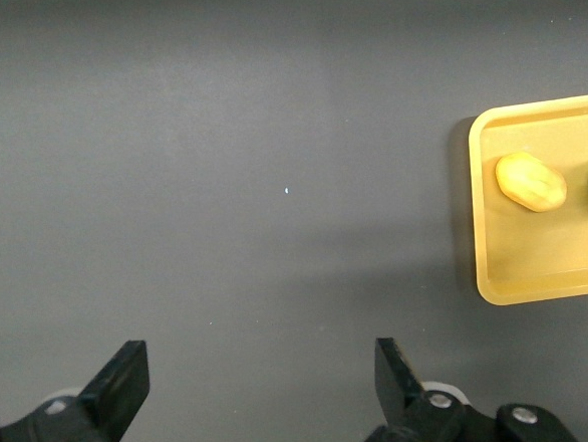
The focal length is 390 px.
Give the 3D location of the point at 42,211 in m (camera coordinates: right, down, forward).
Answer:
(-0.345, -0.013, 0.523)

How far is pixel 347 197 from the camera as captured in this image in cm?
52.9

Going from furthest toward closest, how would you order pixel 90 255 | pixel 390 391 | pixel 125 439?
pixel 125 439
pixel 90 255
pixel 390 391

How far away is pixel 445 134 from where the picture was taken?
0.518 metres

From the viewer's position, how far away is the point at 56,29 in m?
0.485

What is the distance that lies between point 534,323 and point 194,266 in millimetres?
495

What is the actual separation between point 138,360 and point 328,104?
16.99 inches

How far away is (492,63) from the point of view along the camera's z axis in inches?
19.88

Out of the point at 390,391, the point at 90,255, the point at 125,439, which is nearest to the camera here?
the point at 390,391

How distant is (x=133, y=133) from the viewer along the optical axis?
1.669 feet

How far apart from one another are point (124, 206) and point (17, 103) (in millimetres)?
190

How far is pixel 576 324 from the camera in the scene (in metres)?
0.568

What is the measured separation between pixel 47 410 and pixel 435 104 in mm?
522

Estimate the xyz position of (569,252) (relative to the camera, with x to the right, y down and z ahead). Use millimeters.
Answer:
(384, 44, 545)

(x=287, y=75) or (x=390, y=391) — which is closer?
(x=390, y=391)

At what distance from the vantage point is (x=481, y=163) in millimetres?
519

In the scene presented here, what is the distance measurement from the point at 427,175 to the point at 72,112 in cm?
48.0

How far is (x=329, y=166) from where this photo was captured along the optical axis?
0.522 m

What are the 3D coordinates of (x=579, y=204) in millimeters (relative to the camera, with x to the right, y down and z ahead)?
(390, -23, 534)

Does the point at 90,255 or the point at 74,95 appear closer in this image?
the point at 74,95

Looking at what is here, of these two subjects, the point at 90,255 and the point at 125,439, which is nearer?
the point at 90,255

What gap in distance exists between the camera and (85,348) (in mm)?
557

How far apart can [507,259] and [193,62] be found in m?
0.501
